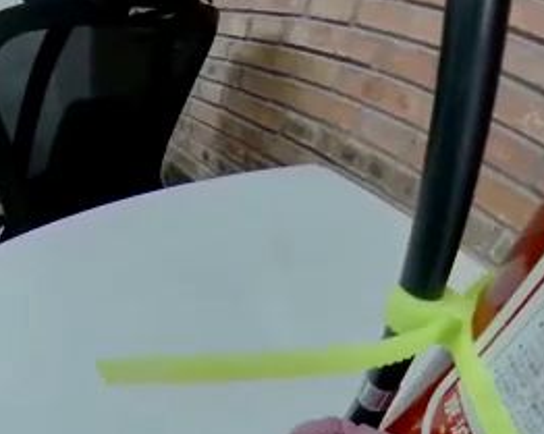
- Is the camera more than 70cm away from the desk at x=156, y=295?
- no
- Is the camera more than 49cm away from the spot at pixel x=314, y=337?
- no
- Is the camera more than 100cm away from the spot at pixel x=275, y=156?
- no
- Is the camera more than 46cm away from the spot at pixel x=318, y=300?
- no
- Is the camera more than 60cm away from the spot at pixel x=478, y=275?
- no
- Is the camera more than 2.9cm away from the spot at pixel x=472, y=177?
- yes
